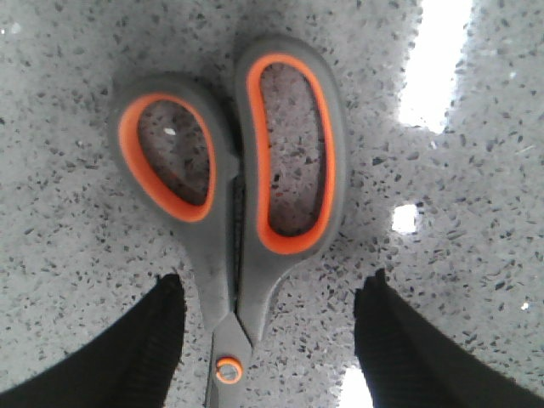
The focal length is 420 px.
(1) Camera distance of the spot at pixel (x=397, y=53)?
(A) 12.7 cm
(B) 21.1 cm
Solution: A
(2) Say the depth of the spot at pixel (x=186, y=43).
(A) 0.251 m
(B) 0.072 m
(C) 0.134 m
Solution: C
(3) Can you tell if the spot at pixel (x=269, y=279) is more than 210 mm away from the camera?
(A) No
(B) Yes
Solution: A
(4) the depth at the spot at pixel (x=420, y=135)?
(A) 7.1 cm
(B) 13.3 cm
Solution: B
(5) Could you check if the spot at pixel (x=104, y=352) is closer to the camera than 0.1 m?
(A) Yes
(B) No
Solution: A
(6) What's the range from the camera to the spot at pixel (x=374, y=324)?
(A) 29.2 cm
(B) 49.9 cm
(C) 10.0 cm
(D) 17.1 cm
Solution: C
